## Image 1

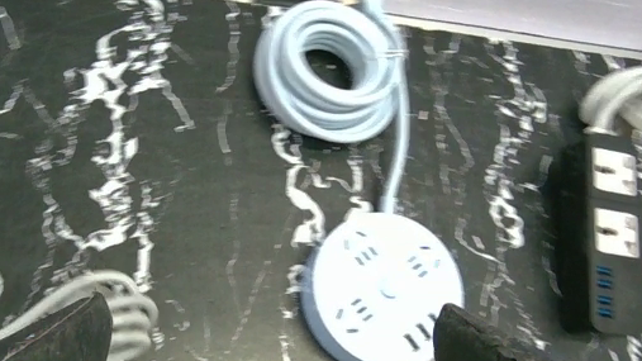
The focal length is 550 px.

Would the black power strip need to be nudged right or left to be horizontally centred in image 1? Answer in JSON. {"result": "left"}
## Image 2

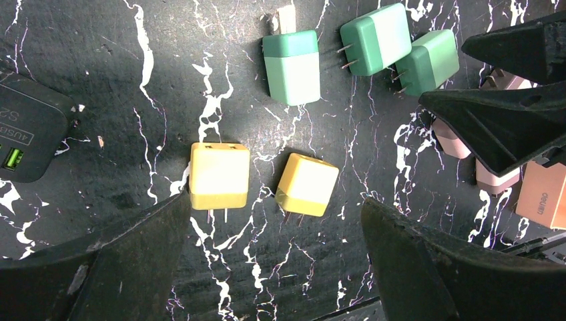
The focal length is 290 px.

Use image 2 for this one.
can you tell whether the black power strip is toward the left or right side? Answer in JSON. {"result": "left"}
